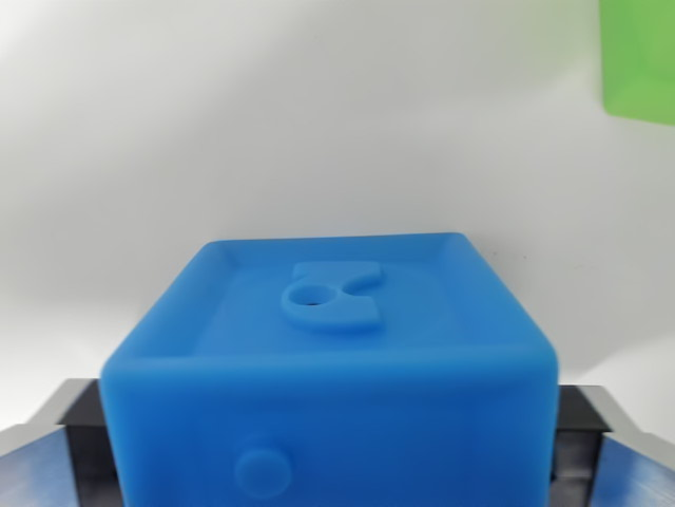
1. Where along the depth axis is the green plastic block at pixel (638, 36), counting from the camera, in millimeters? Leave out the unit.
88
